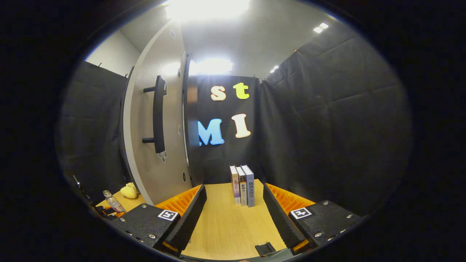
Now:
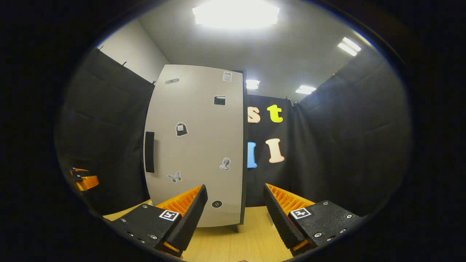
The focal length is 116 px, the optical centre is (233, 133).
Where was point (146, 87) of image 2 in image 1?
[119, 81]
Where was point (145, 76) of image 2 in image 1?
[118, 71]
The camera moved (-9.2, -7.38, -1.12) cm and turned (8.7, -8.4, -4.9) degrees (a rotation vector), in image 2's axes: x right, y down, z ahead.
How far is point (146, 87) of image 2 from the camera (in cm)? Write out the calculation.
Same point in image 1: (119, 81)
Lens distortion: too large to triangulate
Depth ~ 105.2 cm
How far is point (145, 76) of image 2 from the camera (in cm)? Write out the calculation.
Same point in image 1: (118, 71)
Lens distortion: too large to triangulate
Depth ~ 124.4 cm
